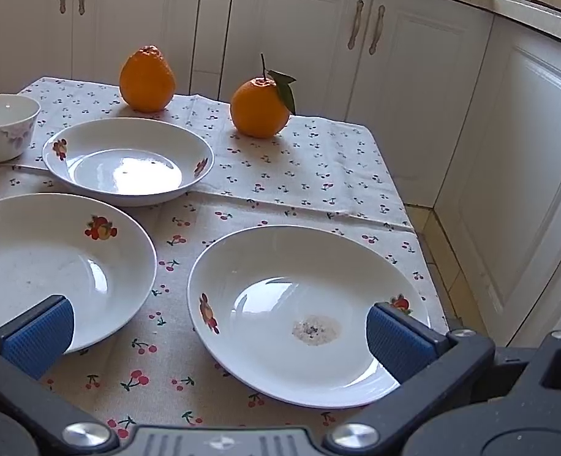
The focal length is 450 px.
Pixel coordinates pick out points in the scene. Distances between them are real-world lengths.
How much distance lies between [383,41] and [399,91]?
0.513ft

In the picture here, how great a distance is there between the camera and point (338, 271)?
385mm

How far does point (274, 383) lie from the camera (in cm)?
28.8

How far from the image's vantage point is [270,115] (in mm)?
589

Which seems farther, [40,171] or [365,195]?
[365,195]

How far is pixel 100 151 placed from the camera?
49.1 centimetres

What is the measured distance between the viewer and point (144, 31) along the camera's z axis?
115.4 cm

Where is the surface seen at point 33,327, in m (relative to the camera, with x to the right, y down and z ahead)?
(-0.061, 0.026, 0.101)

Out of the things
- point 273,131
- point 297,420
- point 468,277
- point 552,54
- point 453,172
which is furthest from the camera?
point 453,172

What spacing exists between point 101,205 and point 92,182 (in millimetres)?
91

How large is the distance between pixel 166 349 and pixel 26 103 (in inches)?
14.16

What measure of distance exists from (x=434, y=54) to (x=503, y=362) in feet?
4.231

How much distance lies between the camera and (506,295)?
3.254 feet

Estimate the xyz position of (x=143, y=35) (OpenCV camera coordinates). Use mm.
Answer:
(-377, -541, 1159)

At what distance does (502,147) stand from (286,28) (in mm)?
661

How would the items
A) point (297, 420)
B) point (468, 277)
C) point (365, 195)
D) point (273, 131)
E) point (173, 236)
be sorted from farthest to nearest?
point (468, 277), point (273, 131), point (365, 195), point (173, 236), point (297, 420)

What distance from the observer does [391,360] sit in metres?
0.119

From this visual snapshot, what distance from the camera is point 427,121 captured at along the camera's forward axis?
1318 millimetres

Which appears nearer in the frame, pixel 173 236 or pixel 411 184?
pixel 173 236

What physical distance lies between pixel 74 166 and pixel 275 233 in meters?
0.238

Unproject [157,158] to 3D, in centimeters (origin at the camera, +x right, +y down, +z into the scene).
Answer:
(-14.0, -7.9, 50.3)

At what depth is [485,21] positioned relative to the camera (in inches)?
44.53

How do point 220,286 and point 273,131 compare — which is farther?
point 273,131
